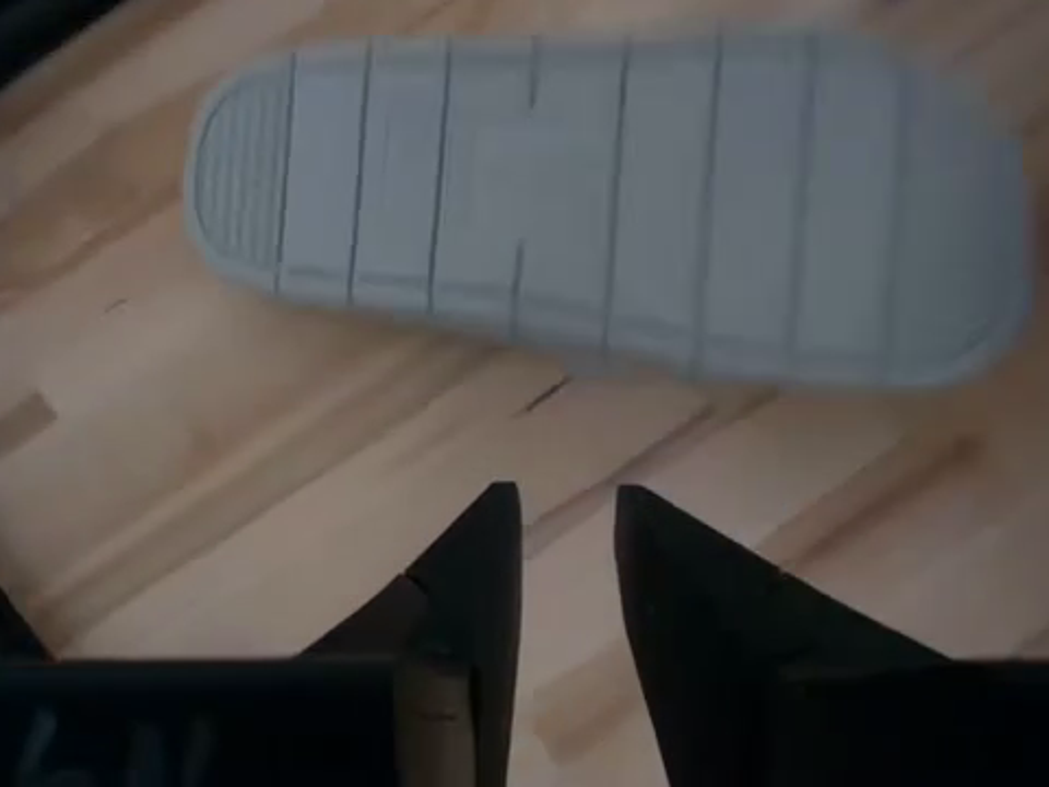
Q1. Is the sole small enough across to fit a 6cm opening? (Y/N)
A1. N

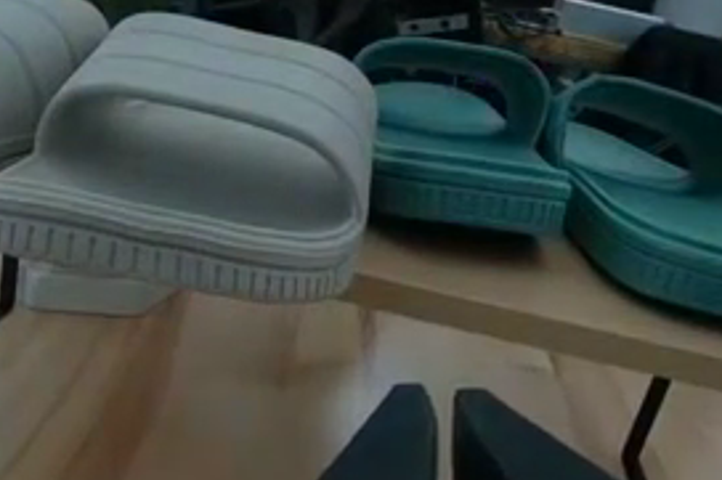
Q2. Is the grey slides small enough across to fit a 20cm opening? (Y/N)
A2. Y

